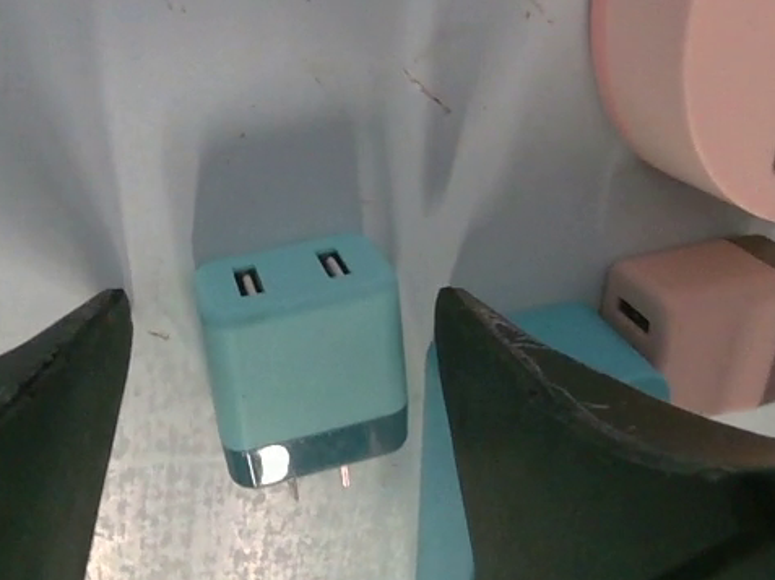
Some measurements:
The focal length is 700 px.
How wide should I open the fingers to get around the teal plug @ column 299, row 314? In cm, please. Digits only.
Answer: 3.9
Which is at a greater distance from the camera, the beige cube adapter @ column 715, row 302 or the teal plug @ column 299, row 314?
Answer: beige cube adapter
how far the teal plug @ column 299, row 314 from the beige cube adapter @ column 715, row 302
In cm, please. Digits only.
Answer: 10.4
